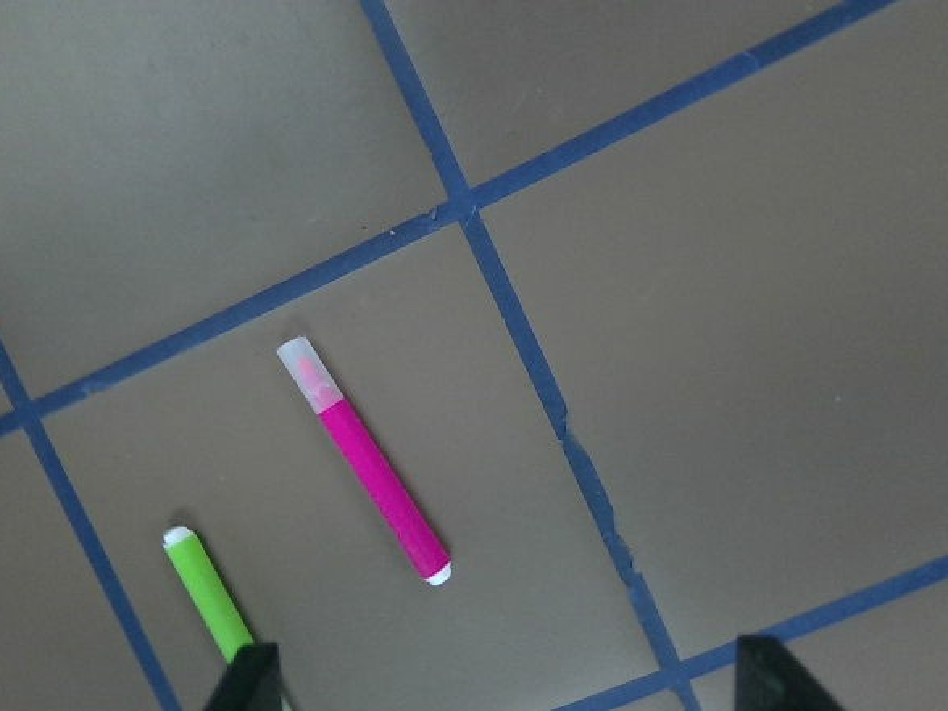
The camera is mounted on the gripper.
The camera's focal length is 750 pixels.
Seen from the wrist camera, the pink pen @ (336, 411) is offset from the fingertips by 6.4cm to the left.
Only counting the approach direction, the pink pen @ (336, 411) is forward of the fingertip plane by 18.8cm.
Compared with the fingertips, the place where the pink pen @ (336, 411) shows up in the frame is higher.
